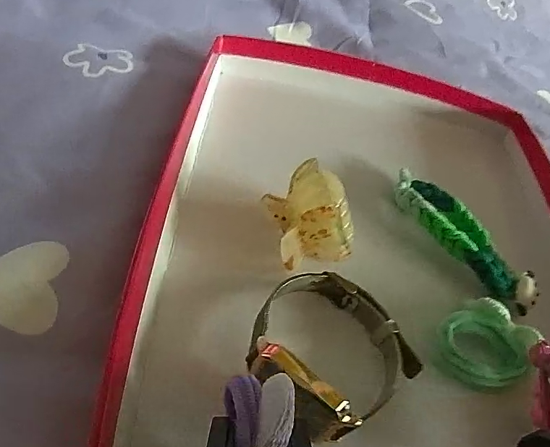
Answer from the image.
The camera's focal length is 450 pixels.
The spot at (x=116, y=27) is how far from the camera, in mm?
261
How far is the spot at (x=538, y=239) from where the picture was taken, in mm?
226
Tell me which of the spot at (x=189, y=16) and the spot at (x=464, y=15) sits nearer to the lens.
spot at (x=189, y=16)
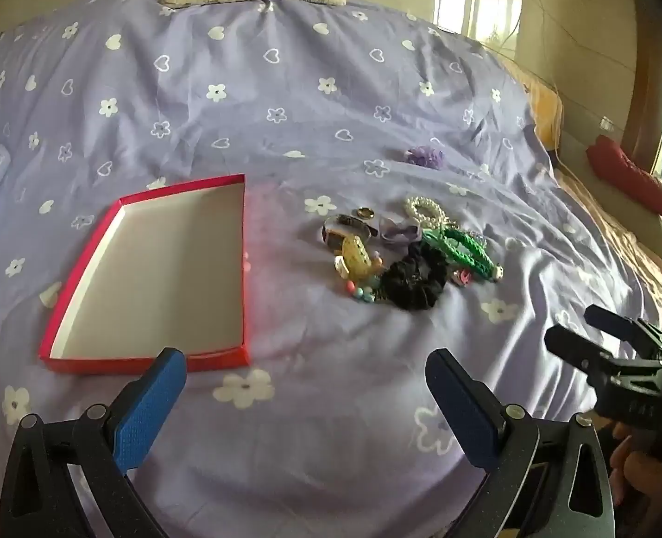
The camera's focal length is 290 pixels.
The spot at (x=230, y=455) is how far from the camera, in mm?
141
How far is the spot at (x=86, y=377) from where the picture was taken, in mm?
184
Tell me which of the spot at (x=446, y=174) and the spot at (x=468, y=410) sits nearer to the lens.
spot at (x=468, y=410)
